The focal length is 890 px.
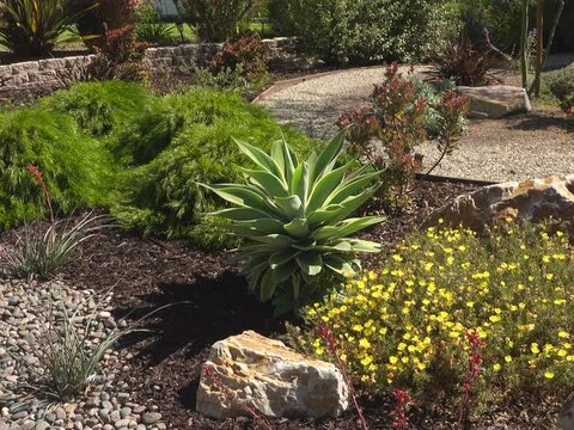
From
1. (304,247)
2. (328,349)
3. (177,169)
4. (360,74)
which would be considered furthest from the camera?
(360,74)

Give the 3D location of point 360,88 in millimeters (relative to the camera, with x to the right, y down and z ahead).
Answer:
(1101, -1889, 13396)

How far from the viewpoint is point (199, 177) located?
274 inches

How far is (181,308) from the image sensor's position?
565 centimetres

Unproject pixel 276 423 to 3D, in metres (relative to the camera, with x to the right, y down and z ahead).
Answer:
(-0.05, 1.04, 4.44)

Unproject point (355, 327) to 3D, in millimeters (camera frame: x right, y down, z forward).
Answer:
(363, 596, 4722)

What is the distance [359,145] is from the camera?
23.3ft

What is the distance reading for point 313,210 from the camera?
548 centimetres

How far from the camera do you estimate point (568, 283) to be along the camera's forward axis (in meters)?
5.22

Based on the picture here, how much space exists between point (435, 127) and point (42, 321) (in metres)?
5.70

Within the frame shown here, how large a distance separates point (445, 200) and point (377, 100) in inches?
40.1

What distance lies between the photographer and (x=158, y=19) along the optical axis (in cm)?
1897

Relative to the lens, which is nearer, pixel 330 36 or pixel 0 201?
pixel 0 201

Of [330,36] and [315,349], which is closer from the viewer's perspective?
[315,349]

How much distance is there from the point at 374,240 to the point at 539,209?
1.22 metres

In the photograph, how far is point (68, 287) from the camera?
236 inches

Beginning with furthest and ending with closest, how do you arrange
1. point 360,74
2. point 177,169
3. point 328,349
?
point 360,74
point 177,169
point 328,349

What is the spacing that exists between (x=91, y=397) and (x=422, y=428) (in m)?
1.74

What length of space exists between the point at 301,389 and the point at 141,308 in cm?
157

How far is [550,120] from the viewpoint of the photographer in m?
11.0

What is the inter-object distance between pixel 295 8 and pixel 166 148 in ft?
29.2

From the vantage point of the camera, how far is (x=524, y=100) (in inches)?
448

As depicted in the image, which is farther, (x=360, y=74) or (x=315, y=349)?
(x=360, y=74)
